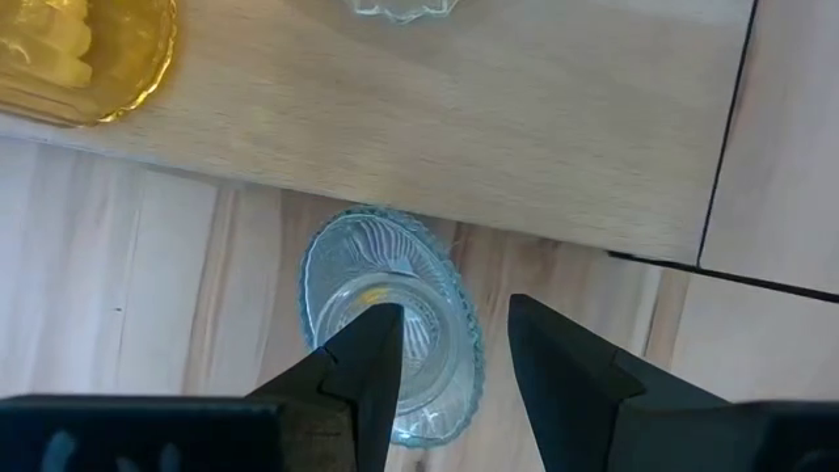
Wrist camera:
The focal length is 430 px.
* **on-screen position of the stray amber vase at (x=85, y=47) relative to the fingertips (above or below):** above
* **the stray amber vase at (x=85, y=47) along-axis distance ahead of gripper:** 4.0 centimeters
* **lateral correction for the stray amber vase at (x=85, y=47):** left
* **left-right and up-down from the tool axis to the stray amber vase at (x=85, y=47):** left 11.0 centimeters, up 6.6 centimeters
